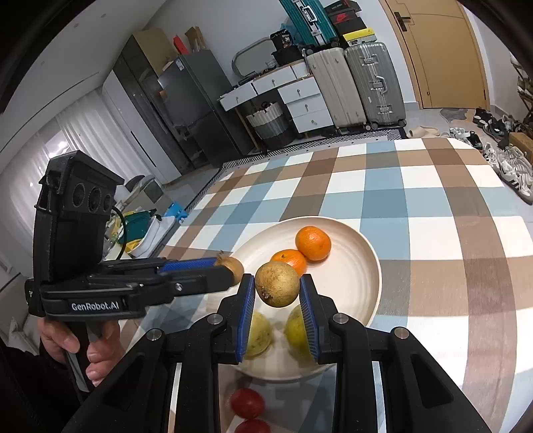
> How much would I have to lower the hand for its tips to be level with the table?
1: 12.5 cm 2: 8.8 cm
2
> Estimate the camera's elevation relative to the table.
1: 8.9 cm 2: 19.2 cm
2
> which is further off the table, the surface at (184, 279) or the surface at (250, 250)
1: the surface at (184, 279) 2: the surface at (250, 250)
1
